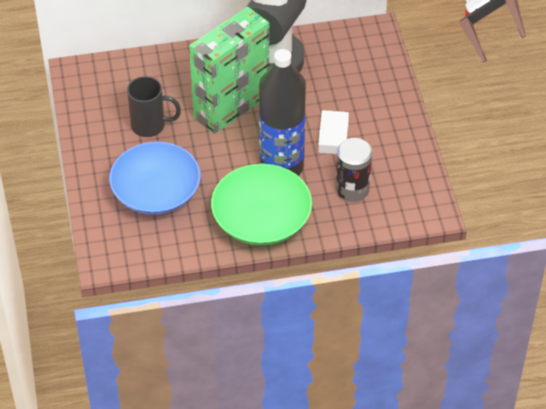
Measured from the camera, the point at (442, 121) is 4.37 metres away.
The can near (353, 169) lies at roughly 3.10 metres from the camera.
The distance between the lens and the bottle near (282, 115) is 3.06 metres.
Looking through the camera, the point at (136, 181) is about 3.21 metres away.
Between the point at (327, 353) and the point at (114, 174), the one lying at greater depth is the point at (114, 174).
